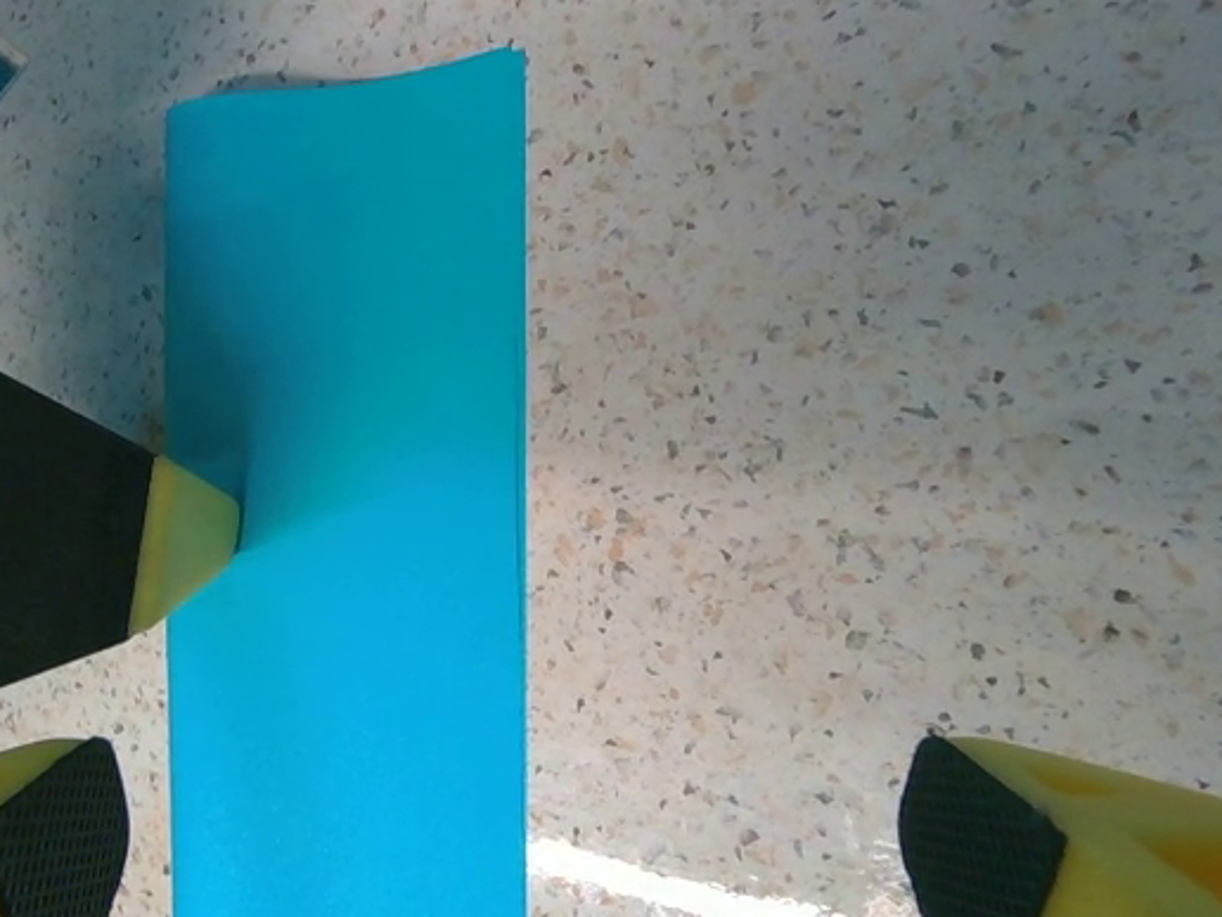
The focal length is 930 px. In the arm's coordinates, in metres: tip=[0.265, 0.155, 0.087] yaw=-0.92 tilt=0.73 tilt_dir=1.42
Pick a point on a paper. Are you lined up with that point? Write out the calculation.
Paper: pixel (344, 385)
Where the gripper would land, going straight down: (756, 655)
Offset right in the image: about -0.093 m
Offset up in the image: about 0.052 m
Image right, in the arm's axes = (cos(yaw), sin(yaw)) = (cos(-0.92), sin(-0.92)) = (0.606, -0.796)
Image up, in the arm's axes = (-sin(yaw), cos(yaw)) = (0.796, 0.606)
Move = offset right * image right + offset up * image up = -0.093 * (0.606, -0.796) + 0.052 * (0.796, 0.606) = (-0.015, 0.106) m
Target = tip + move = (0.265, 0.155) + (-0.015, 0.106) = (0.250, 0.261) m
Distance to move = sqrt((-0.015)^2 + 0.106^2) = 0.107 m
Lined up (within 0.02 m)? 0.107 >= 0.02, so no
